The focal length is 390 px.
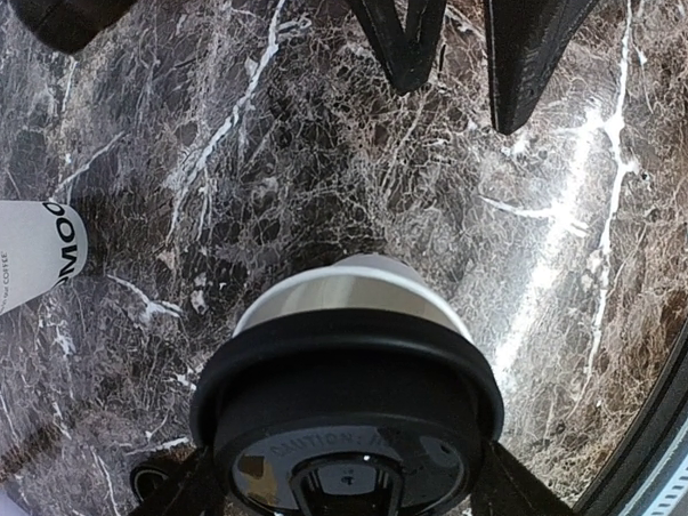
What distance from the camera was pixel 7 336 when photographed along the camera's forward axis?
0.978 ft

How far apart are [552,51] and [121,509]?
0.50m

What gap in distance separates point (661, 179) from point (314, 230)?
0.23 m

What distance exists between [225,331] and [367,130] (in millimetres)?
158

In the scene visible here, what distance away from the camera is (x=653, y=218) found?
0.645 feet

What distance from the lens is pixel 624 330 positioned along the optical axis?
0.21 meters

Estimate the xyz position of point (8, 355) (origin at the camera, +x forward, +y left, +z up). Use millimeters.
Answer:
(303, 360, -104)

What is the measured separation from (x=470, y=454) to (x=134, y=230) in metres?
0.26

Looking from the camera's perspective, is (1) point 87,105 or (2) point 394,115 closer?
(2) point 394,115

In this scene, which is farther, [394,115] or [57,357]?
[57,357]

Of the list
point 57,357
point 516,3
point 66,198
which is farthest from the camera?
point 57,357

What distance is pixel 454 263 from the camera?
8.75 inches

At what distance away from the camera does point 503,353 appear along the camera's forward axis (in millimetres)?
227

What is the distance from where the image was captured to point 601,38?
18.2cm

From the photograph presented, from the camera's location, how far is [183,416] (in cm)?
27.3

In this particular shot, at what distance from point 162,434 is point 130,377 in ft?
0.18

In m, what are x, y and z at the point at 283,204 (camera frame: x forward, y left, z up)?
(0.231, 0.036, 0.032)

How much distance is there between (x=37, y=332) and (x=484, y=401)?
1.257 ft

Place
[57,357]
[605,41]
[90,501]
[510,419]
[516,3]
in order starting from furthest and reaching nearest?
1. [90,501]
2. [57,357]
3. [510,419]
4. [605,41]
5. [516,3]

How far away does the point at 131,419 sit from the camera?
28.4cm

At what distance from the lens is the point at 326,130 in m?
0.22

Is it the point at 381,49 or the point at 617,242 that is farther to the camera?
the point at 617,242

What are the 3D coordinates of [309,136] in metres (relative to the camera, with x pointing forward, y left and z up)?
(0.221, 0.020, 0.071)
